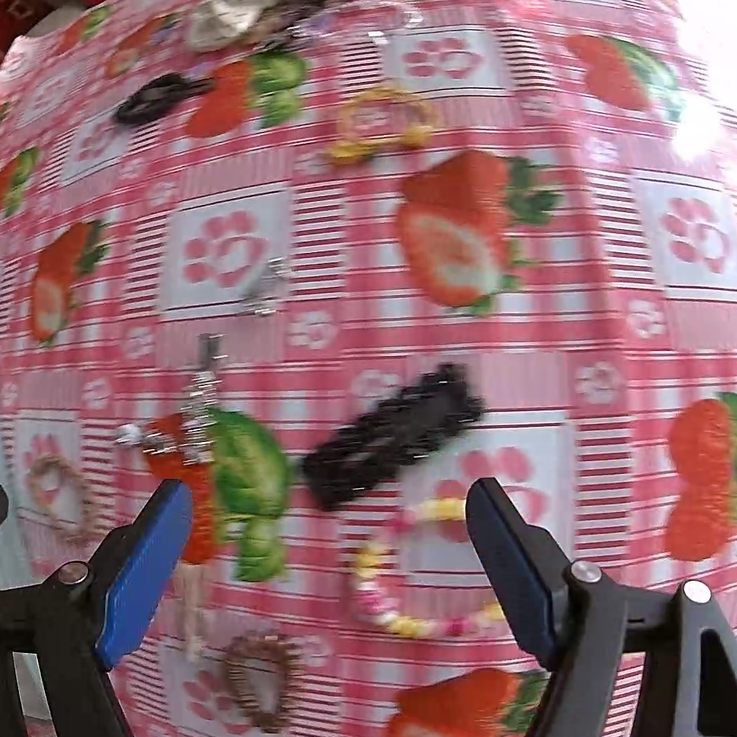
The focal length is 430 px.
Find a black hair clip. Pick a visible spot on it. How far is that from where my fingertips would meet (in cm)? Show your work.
Where the fingertips would meet: at (331, 492), depth ≈ 12.9 cm
Black hair clip: at (410, 424), depth ≈ 16.9 cm
Ahead = object depth - fingertip depth = 16.9 - 12.9 = 4.0 cm
Right of the fingertips ≈ 3.2 cm
Down from the fingertips ≈ -1.6 cm
Straight-line distance = √(ahead² + right² + down²) = √(4.0² + 3.2² + (-1.6)²) = 5.4 cm
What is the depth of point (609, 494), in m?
0.149
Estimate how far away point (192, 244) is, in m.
0.219
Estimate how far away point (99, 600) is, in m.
0.065
